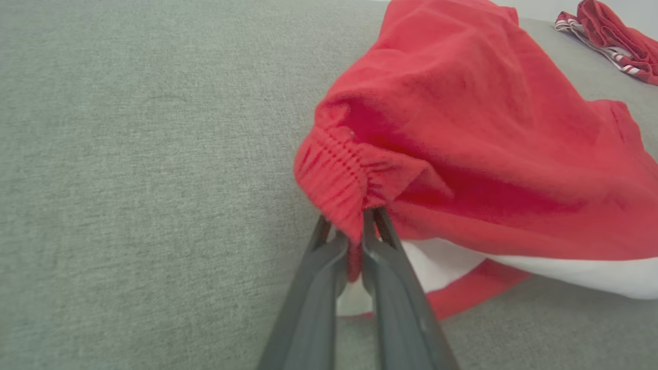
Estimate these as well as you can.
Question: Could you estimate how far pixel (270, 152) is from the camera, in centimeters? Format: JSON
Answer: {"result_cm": 17.0}

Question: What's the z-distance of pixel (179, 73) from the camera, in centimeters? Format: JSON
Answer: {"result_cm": 19.9}

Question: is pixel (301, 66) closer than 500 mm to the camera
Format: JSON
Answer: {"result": true}

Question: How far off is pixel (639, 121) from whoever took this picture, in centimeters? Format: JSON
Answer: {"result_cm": 28.9}

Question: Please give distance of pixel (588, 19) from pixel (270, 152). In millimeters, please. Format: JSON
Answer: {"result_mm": 525}

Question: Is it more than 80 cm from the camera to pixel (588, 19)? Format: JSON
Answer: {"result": false}

